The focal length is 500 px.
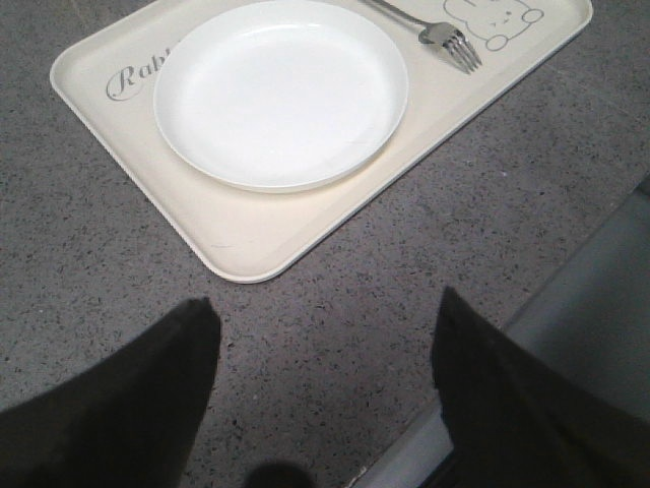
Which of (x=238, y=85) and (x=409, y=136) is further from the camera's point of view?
(x=238, y=85)

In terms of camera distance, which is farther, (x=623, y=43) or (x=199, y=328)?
(x=623, y=43)

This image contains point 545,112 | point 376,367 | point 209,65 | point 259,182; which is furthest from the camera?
point 209,65

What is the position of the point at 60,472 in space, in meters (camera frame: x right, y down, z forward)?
(-0.034, 0.032, 0.063)

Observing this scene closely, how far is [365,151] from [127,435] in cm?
28.6

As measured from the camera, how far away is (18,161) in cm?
36.3

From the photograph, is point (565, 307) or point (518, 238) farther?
point (518, 238)

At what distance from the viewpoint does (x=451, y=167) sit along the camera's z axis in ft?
1.14

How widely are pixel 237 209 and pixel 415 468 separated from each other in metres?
0.19

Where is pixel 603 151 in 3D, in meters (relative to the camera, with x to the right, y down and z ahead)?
(0.193, -0.048, 0.348)

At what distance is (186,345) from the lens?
0.326ft

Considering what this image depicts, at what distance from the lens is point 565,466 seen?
6.7 cm

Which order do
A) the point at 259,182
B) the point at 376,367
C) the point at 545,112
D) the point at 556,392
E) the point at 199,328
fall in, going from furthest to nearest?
1. the point at 545,112
2. the point at 259,182
3. the point at 376,367
4. the point at 199,328
5. the point at 556,392

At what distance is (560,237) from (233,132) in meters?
0.23

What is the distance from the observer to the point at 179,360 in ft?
0.32

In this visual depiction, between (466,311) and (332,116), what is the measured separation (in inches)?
11.01

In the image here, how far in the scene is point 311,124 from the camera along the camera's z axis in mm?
364

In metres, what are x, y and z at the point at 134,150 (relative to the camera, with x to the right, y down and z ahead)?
(-0.138, -0.051, 0.361)

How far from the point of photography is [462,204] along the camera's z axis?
1.086 feet

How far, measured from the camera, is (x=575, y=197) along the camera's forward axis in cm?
33.1

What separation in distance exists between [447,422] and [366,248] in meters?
0.21

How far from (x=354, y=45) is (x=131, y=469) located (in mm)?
367

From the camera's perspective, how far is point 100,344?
11.50 inches
